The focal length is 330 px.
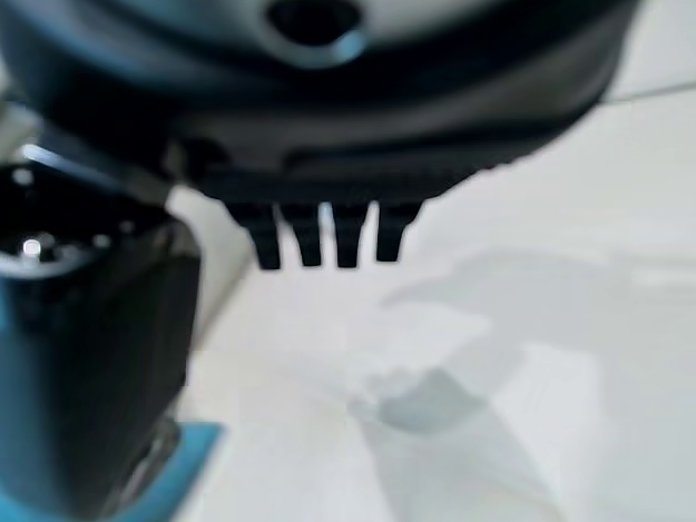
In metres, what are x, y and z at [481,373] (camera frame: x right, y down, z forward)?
(0.104, 0.088, 0.260)

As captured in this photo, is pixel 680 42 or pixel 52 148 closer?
pixel 52 148

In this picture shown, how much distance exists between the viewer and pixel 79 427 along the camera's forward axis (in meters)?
0.07

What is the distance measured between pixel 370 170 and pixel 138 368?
0.07 meters

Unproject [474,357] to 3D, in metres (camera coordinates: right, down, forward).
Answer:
(0.103, 0.079, 0.270)

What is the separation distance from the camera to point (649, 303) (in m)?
0.23

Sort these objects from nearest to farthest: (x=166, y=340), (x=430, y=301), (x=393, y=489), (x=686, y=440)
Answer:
(x=166, y=340) → (x=686, y=440) → (x=393, y=489) → (x=430, y=301)

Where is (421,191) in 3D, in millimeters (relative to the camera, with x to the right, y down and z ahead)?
(17, -16, 80)

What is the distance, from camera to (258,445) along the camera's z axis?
1.088 feet

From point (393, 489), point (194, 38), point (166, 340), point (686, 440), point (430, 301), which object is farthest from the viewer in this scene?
point (430, 301)

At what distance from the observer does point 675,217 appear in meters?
0.25

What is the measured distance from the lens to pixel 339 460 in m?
0.28

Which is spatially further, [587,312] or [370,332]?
[370,332]

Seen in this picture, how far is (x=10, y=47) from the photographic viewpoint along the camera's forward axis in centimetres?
4.6

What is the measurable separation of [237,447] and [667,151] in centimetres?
48.6

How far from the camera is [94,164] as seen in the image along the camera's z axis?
0.200ft

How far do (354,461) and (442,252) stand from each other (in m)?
0.21

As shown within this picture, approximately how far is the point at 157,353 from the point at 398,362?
251 mm

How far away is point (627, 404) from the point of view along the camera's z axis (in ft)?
0.68

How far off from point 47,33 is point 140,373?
0.07 metres

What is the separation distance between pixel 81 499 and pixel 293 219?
0.09 m

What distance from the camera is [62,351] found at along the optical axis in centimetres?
6.3
